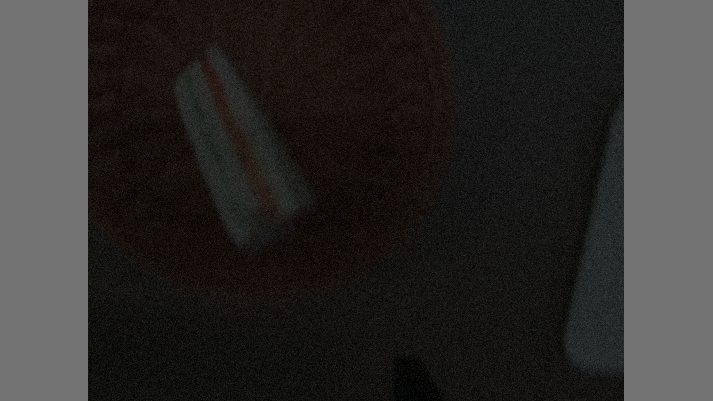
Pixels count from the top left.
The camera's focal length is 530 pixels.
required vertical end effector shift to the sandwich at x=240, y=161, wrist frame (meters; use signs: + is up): 0.044
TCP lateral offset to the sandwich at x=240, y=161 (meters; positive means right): -0.013
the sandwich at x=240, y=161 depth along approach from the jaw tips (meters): 0.188
